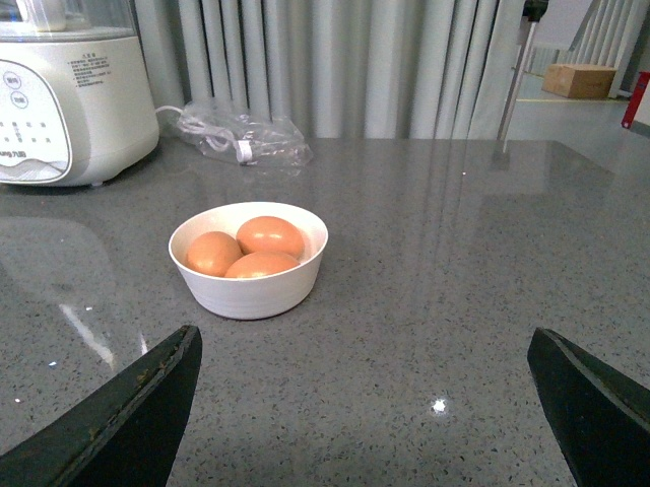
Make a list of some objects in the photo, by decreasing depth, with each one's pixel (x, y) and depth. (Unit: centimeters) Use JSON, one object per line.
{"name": "clear plastic bag", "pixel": [223, 133], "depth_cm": 63.4}
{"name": "white kitchen appliance", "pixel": [77, 109], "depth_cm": 44.2}
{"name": "brown egg", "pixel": [272, 233], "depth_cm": 33.0}
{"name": "brown egg", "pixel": [212, 253], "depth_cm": 30.0}
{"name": "brown egg", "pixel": [262, 263], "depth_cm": 28.4}
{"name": "white bowl", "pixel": [273, 295], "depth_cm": 27.8}

